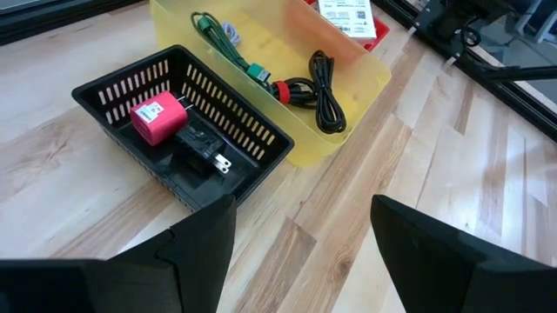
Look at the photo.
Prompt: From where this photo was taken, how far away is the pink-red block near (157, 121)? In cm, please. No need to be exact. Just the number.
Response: 25

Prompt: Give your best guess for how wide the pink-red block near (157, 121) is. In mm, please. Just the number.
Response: 48

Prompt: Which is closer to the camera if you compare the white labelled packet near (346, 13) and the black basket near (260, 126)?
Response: black basket

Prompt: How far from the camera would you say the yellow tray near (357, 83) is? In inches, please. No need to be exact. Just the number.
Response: 16

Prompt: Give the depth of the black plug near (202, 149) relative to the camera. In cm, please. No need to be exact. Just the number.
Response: 26

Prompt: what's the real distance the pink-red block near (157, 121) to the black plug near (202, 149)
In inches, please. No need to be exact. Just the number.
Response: 2

